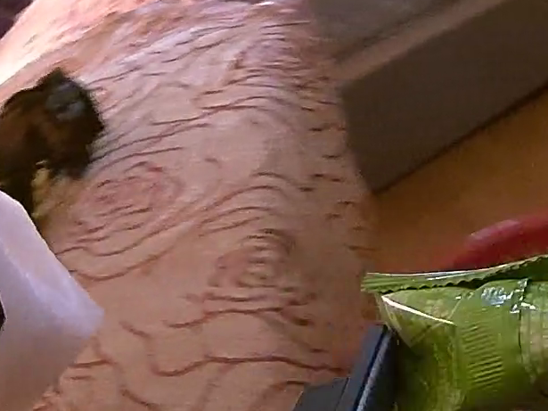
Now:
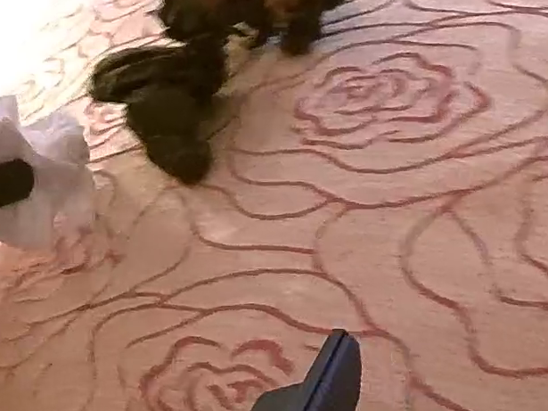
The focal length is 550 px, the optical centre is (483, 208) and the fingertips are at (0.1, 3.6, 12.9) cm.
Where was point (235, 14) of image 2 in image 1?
[35, 155]
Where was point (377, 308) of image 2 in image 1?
[105, 345]
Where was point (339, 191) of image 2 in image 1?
[91, 271]
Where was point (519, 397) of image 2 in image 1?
[175, 389]
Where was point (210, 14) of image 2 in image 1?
[17, 159]
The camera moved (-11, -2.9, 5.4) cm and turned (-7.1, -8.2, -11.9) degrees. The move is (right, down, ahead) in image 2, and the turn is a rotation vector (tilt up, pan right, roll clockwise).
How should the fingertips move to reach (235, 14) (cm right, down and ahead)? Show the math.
Match in image 1: (35, 155)
Lens distortion: too large to triangulate
Depth by eye ≈ 23.4 cm
Right of the camera ≈ -12.0 cm
Down from the camera ≈ -9.3 cm
From the fingertips = (right, down, depth) - fingertips = (-12.0, -9.3, 23.4) - (0.1, 3.6, 12.9) = (-12.1, -12.9, 10.5) cm
Would closing now pinch that exact spot? no
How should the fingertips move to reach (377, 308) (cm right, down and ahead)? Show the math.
Match in image 1: (105, 345)
Lens distortion: too large to triangulate
Depth by eye ≈ 16.5 cm
Right of the camera ≈ -3.3 cm
Down from the camera ≈ 3.1 cm
From the fingertips = (right, down, depth) - fingertips = (-3.3, 3.1, 16.5) - (0.1, 3.6, 12.9) = (-3.4, -0.5, 3.6) cm
Would closing now pinch that exact spot? no
